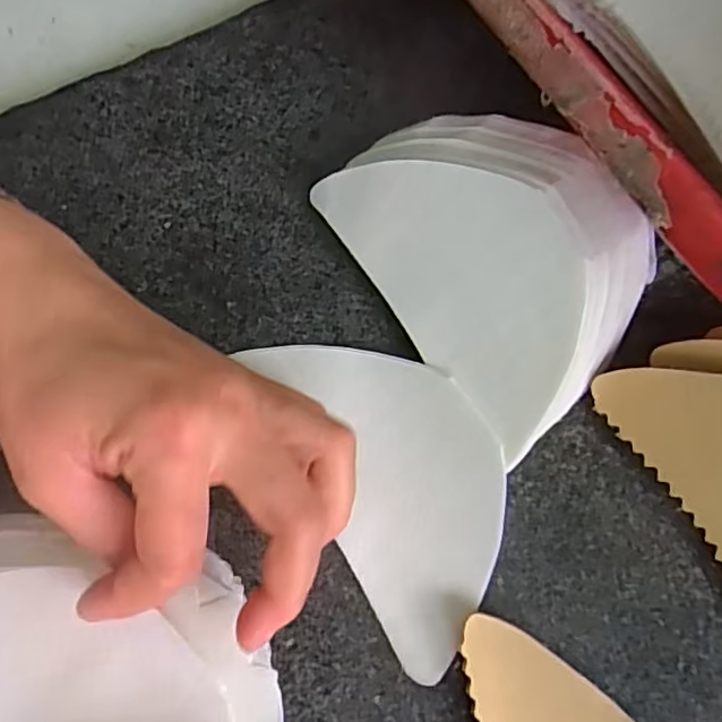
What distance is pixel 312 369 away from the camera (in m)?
0.277

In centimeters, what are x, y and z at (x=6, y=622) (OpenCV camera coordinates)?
(-12.1, 8.9, 22.2)

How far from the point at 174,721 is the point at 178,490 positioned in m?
0.087

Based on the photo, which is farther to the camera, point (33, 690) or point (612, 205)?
point (612, 205)

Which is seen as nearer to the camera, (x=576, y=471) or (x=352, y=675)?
(x=352, y=675)

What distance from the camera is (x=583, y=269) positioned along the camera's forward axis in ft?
0.836

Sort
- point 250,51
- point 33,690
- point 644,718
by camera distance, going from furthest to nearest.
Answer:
point 250,51, point 644,718, point 33,690

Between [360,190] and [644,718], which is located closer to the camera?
[644,718]

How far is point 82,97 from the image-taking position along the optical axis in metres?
0.322

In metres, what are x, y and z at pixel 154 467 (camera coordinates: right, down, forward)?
(-0.060, 0.031, 0.189)

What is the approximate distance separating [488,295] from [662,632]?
0.147 meters

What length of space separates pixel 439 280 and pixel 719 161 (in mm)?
144

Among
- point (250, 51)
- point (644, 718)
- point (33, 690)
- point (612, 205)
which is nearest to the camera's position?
point (33, 690)

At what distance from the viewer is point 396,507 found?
25.9cm

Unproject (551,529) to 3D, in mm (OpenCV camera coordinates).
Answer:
(77, 68, 262)

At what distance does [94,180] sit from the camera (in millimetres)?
309

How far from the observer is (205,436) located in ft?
0.631

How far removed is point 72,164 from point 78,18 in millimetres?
115

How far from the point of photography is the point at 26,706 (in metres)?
0.217

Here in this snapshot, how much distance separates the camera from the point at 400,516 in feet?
0.848

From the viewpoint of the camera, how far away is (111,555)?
21.7 centimetres

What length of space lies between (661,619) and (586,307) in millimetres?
124

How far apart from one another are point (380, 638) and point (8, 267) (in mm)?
187
